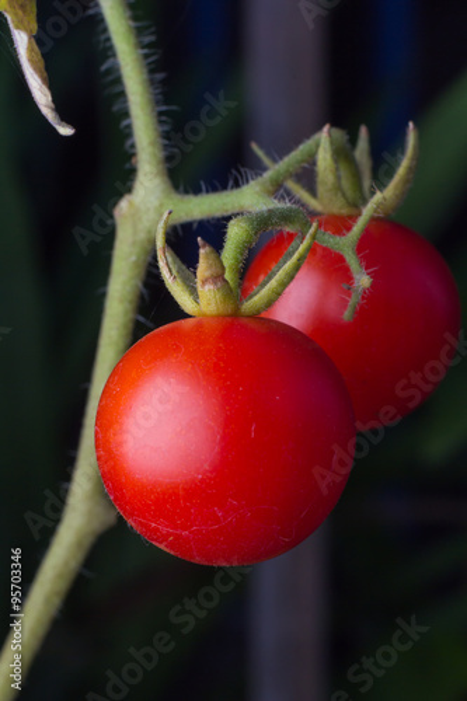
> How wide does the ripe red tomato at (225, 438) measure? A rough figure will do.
0.03 m
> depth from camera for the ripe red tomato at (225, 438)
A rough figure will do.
0.14 m
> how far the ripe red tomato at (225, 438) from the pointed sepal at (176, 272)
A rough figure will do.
0.02 m
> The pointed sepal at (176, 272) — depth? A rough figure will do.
0.15 m
